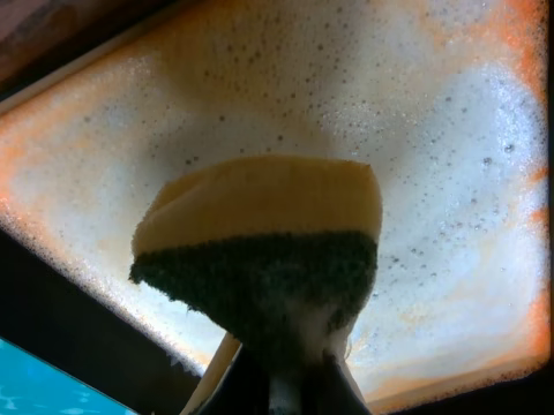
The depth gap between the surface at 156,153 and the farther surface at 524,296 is 5.9 cm.
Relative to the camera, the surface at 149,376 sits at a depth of 16.2 cm.
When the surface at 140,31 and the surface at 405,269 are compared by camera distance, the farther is the surface at 405,269.
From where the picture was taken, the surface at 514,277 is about 16.7 cm away.
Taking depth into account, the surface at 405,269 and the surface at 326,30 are 10.5 cm apart.
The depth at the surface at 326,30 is 9.9 cm.
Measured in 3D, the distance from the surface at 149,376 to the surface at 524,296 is 17.7 cm.
